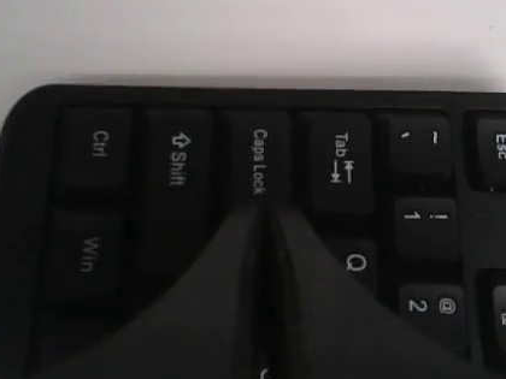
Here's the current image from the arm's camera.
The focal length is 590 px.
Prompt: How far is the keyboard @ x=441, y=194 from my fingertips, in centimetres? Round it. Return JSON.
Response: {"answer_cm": 5}

